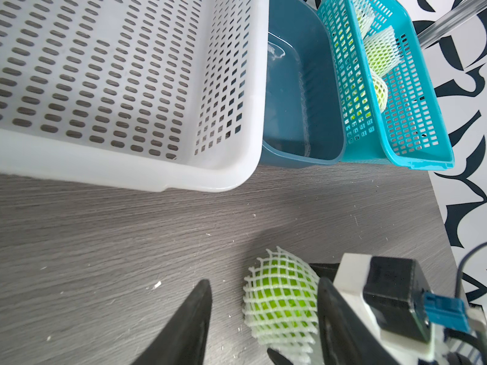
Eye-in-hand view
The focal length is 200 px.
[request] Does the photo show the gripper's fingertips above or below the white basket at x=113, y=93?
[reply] below
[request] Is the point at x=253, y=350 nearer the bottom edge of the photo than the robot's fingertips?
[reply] yes
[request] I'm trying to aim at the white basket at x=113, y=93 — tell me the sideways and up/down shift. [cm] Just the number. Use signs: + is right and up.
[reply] [-14.7, +6.5]
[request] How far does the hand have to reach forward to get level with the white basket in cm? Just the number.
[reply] 15.5
